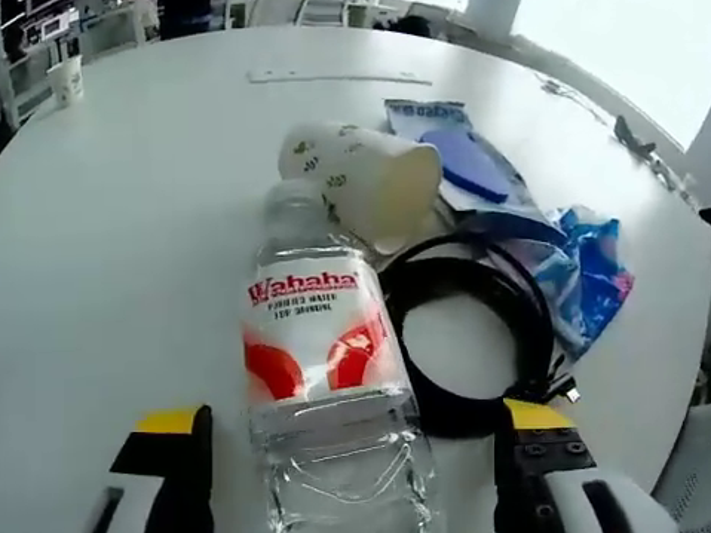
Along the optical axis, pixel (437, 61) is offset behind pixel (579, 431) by 19in.
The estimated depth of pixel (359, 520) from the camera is 4in.
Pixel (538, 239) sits 8in from the camera.
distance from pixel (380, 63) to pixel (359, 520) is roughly 25in
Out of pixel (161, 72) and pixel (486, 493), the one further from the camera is pixel (161, 72).
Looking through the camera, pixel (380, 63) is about 20in away.
